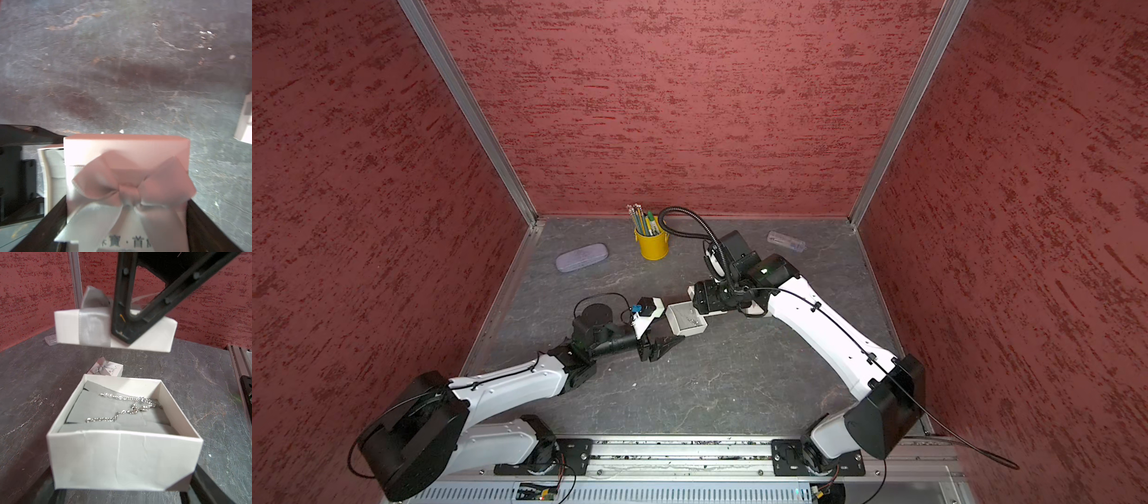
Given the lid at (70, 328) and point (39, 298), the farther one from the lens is point (39, 298).
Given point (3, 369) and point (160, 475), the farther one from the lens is point (3, 369).
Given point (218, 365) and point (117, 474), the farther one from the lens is point (218, 365).
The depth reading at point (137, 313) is 0.086 metres.
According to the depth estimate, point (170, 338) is 0.087 metres from the camera.
